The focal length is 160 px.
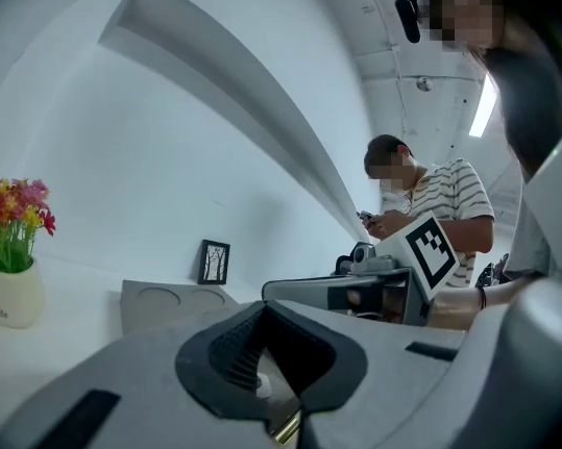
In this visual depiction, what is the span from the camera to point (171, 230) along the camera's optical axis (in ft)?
1.34

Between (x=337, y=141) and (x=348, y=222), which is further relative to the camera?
(x=348, y=222)

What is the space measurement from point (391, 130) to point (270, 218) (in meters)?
2.76

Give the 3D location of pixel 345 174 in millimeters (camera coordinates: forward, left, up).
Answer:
(1074, -465, 355)

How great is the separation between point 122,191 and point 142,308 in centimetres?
31.0

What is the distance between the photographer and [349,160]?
1.14m

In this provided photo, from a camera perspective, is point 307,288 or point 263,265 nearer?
point 307,288

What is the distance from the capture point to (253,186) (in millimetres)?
643

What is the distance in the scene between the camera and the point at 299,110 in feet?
1.79

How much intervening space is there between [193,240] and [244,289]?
1.039ft

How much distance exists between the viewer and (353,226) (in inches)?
83.88

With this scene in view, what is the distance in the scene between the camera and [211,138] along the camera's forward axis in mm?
454

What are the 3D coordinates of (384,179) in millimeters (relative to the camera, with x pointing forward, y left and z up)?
(729, -530, 226)

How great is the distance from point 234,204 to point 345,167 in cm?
87.6

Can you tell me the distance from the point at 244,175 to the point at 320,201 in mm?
740

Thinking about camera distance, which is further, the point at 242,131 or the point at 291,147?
the point at 291,147

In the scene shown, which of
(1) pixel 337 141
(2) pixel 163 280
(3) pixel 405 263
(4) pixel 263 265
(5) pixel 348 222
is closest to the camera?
(3) pixel 405 263

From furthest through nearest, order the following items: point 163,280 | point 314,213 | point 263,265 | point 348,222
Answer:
point 348,222, point 314,213, point 263,265, point 163,280

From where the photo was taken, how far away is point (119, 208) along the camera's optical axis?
0.929 feet

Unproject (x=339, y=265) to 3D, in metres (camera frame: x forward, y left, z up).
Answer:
(1.199, -0.462, -0.317)

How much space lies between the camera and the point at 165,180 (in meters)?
0.37

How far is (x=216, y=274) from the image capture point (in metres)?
0.52

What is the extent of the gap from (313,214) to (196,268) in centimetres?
85.0
